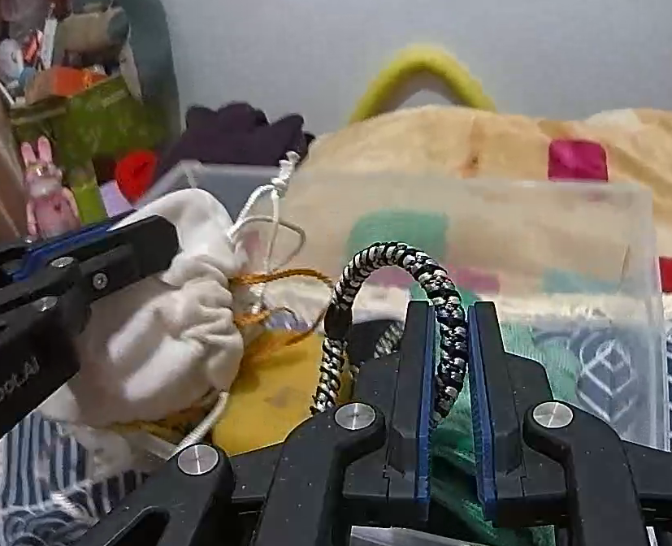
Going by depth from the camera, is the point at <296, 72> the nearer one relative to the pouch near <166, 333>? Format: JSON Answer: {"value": false}
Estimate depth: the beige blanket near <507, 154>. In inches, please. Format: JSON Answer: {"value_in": 25.8}
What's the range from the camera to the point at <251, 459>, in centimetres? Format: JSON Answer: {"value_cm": 8.2}
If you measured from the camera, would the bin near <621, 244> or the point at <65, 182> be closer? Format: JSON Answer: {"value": "bin near <621, 244>"}
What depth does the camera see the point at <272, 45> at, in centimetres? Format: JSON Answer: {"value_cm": 153.4}
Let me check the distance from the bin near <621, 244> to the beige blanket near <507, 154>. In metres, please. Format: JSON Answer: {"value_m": 0.493}
